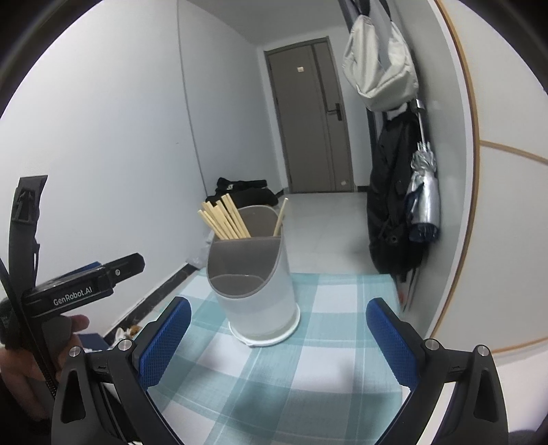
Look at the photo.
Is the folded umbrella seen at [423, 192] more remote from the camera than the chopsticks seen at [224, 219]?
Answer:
yes
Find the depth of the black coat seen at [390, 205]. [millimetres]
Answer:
Looks like 470 mm.
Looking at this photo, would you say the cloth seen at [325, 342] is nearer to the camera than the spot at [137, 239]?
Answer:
yes
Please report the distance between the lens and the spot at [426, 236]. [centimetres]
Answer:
Maybe 38.8 cm.
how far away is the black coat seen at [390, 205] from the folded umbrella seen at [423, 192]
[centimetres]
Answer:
The distance is about 10.6 cm.
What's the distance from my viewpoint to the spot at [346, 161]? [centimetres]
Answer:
I'd estimate 234.5 cm.
